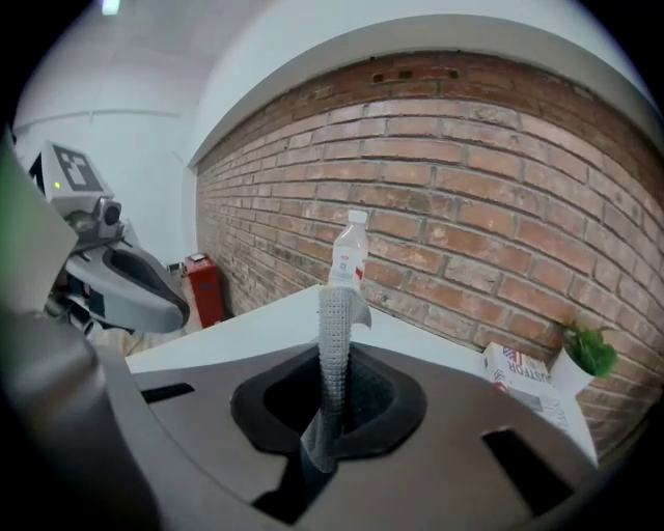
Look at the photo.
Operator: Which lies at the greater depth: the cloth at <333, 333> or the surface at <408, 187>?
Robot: surface at <408, 187>
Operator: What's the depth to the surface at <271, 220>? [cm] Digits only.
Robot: 59.9
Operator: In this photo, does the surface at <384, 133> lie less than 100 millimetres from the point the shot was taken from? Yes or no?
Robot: no
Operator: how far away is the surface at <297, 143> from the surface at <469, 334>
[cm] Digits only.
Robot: 74.3
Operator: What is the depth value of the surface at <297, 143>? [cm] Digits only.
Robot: 45.9
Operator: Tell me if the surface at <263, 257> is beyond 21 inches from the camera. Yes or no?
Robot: yes
